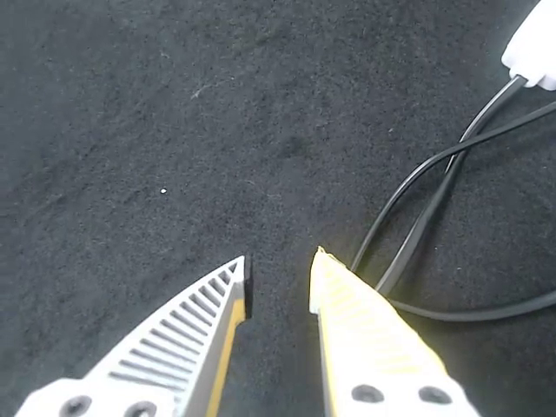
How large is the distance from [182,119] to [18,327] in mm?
113

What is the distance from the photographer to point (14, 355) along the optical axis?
0.525 feet

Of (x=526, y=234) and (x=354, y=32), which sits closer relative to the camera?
(x=526, y=234)

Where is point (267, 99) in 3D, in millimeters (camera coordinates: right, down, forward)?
(-1, -49, 185)

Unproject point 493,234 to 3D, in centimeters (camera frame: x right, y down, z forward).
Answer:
(8.8, 1.2, 15.4)

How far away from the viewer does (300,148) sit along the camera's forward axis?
175 millimetres

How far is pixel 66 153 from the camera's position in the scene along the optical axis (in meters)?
0.19

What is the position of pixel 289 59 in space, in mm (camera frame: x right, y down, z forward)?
(10, -70, 190)

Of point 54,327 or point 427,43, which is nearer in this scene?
point 54,327

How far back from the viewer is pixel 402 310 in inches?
5.84

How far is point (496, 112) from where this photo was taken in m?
0.17

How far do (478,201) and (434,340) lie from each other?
0.190 ft

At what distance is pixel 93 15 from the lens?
212 mm

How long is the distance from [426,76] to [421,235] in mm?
75

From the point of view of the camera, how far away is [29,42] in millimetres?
211

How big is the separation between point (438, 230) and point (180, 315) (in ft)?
0.35

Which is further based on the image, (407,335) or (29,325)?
(29,325)

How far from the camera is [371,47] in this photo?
18.7cm

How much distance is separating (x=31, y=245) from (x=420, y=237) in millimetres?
165

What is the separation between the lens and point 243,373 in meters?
0.15

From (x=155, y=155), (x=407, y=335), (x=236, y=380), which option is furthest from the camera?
(x=155, y=155)

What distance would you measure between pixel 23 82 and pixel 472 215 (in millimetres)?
222

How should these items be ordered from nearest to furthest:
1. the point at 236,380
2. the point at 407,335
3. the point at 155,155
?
the point at 407,335, the point at 236,380, the point at 155,155
